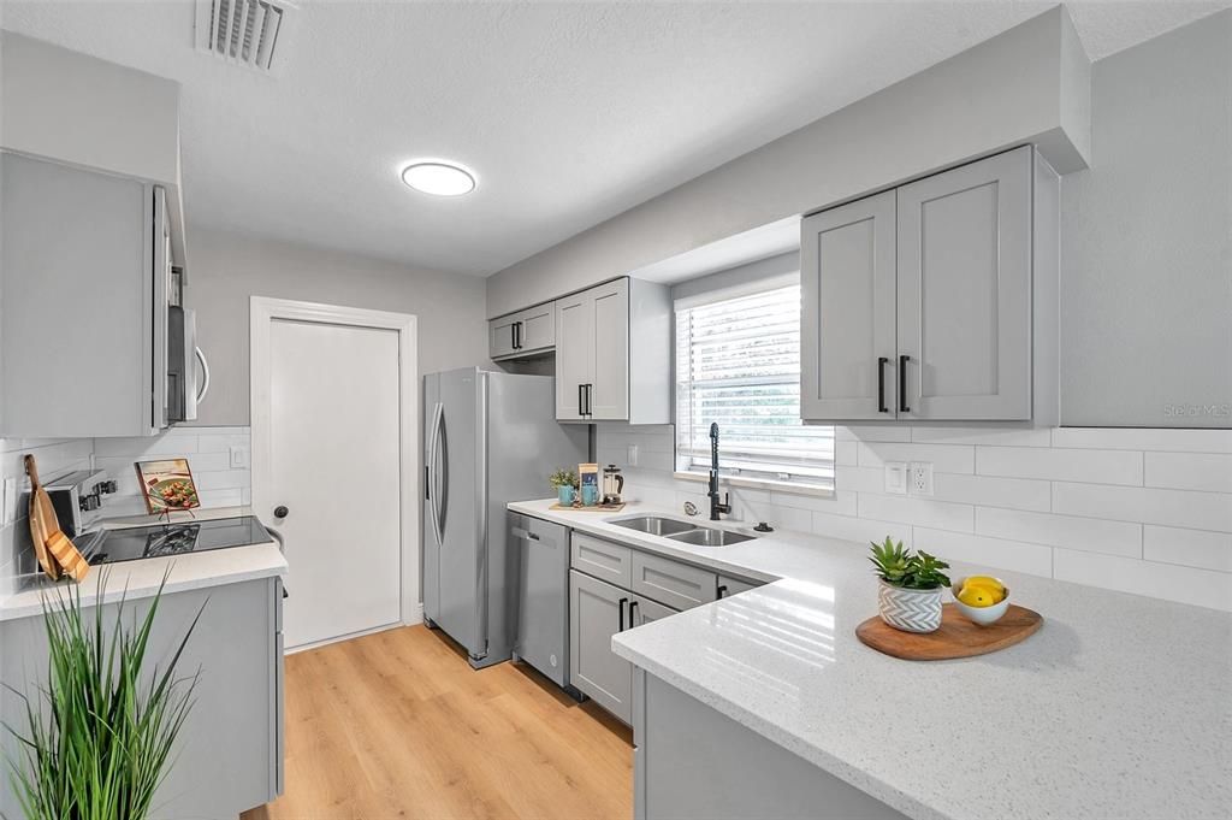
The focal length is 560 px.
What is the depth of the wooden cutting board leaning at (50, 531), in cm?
160.7
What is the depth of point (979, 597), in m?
1.311
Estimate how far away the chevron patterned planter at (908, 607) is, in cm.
127.0
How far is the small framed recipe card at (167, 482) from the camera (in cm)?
281.6
